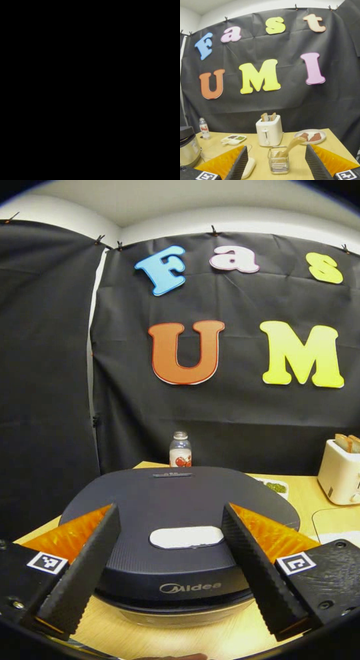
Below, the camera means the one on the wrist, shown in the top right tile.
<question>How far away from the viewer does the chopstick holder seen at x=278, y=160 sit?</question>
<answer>36.3 centimeters</answer>
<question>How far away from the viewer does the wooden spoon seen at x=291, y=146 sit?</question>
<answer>34.6 centimeters</answer>
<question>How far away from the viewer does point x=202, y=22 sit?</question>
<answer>154.3 centimeters</answer>
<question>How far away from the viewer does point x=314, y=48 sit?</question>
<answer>95.8 centimeters</answer>
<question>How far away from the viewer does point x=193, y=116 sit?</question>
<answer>113.0 centimeters</answer>
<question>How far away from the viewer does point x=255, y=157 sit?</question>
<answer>50.1 centimeters</answer>
